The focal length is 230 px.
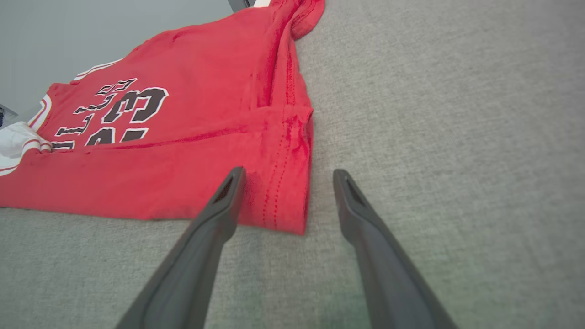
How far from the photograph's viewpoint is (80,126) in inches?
8.89

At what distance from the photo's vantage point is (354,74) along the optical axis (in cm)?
14.5

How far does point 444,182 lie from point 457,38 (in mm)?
105

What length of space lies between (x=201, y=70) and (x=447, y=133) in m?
0.200

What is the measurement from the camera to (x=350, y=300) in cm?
8.6

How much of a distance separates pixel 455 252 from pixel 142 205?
0.551ft

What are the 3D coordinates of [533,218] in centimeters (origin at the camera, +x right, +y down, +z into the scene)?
(9.3, 2.2, 8.0)

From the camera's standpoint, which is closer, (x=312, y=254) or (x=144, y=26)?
(x=312, y=254)

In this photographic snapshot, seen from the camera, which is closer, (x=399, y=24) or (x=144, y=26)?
(x=399, y=24)

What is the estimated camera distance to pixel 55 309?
12.5 centimetres

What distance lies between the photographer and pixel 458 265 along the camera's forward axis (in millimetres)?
81

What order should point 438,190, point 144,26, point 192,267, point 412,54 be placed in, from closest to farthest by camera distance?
point 192,267, point 438,190, point 412,54, point 144,26

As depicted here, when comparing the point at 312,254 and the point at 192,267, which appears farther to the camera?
the point at 312,254

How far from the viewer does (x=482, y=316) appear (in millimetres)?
72

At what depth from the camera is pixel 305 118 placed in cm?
12.7

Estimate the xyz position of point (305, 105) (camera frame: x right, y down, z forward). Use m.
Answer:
(0.009, -0.035, 0.138)

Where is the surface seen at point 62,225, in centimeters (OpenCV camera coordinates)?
(-17.0, 4.8, 15.8)

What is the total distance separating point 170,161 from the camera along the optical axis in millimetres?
152

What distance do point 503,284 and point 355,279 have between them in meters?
0.052

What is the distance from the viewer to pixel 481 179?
0.302ft

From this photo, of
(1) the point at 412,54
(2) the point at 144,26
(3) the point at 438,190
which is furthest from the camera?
(2) the point at 144,26

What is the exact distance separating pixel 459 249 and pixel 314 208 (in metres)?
0.060

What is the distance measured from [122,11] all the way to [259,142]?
26.67 inches
